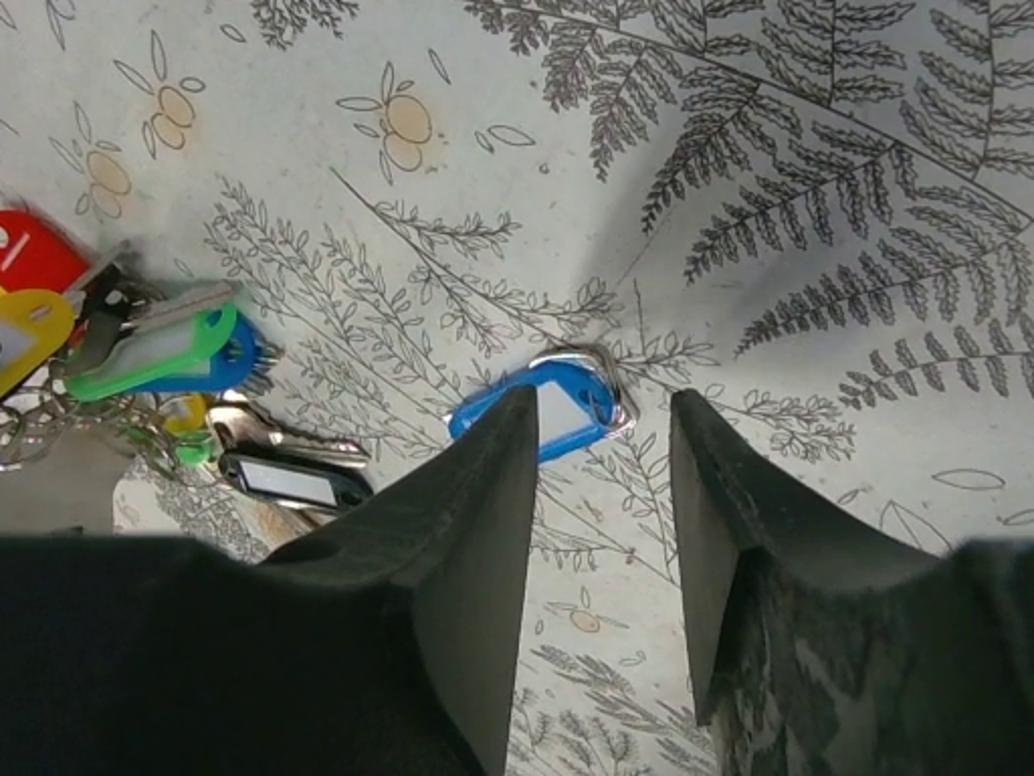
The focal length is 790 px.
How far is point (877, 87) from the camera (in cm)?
11.9
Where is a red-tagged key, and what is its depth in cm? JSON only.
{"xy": [23, 253], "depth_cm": 21.3}
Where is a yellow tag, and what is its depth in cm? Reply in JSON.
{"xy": [31, 322], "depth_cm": 18.7}
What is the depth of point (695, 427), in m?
0.117
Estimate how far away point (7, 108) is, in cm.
19.4
